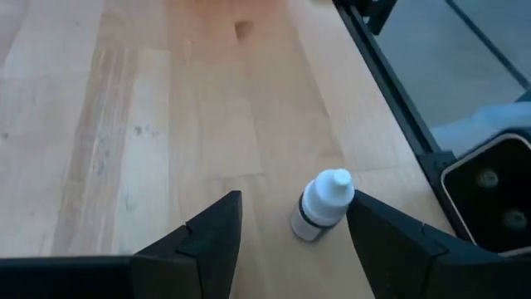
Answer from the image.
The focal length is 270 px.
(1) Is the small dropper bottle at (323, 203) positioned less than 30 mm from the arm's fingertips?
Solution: Yes
